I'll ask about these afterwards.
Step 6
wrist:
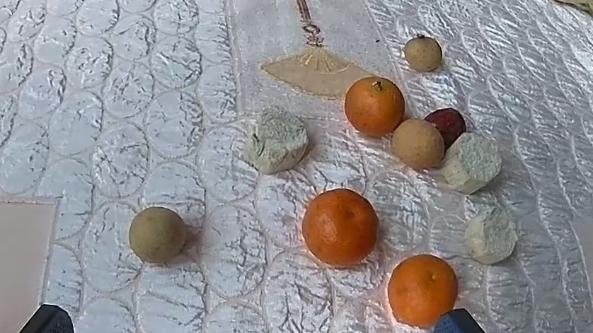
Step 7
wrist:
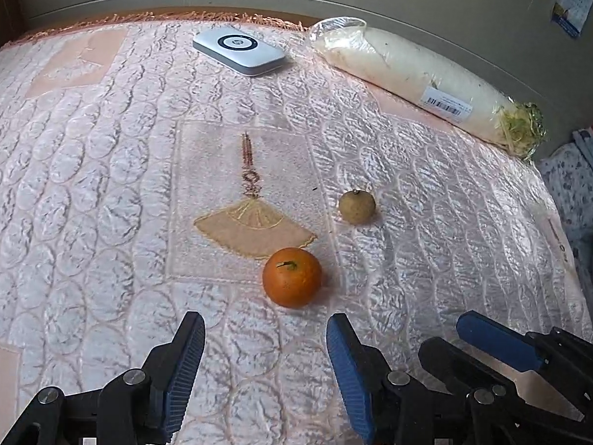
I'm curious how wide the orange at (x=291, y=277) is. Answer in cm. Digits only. 3.1
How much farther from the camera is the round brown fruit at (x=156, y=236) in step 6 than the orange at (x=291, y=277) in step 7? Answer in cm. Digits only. 2.7
